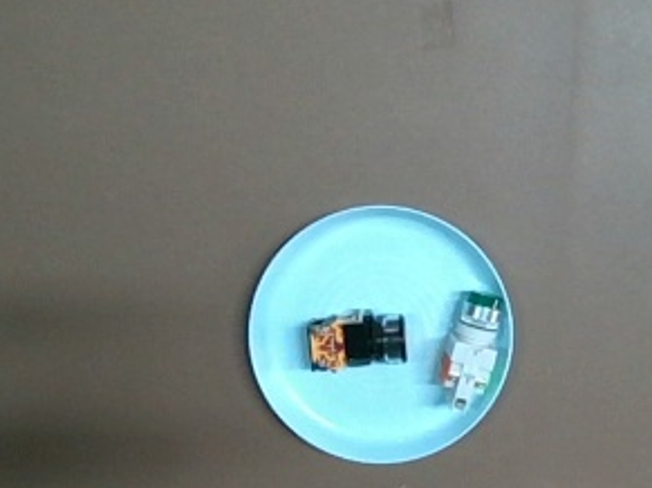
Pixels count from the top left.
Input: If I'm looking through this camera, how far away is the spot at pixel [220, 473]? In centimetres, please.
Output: 64.1 centimeters
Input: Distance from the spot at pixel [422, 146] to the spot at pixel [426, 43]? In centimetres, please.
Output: 6.8 centimeters
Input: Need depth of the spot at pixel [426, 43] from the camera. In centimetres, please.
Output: 59.7 centimeters
